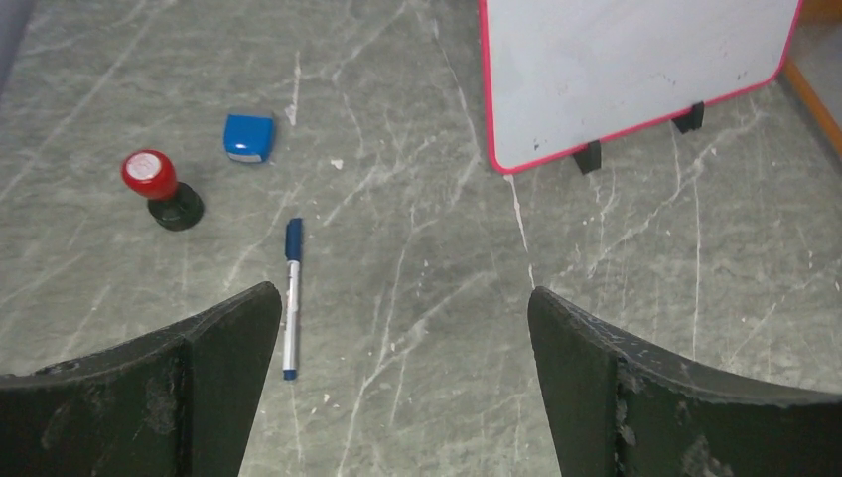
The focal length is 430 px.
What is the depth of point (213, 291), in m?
0.366
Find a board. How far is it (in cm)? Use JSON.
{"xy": [601, 67], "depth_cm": 40.8}
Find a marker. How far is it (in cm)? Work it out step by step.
Position in the image: (296, 224)
Opposite edges: (288, 380), (294, 218)
Apparent size = sqrt((294 - 288)^2 + (380 - 218)^2) = 162 px
Actual size ≈ 14.1 cm
Distance = focal length * actual size / apparent size = 430 * 14.1 / 162 = 37.4 cm
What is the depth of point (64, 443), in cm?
6.0
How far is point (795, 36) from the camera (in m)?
0.607
